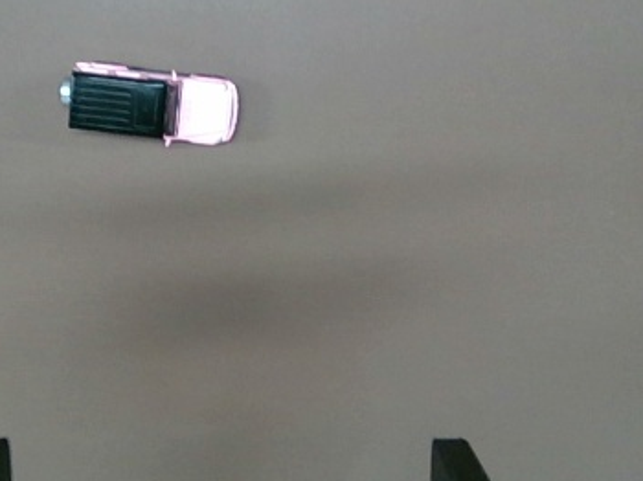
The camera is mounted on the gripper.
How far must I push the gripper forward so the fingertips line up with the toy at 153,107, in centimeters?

37.0

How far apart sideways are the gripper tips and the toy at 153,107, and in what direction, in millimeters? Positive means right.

-75

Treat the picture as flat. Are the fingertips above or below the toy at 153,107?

below

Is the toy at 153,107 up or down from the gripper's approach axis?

up

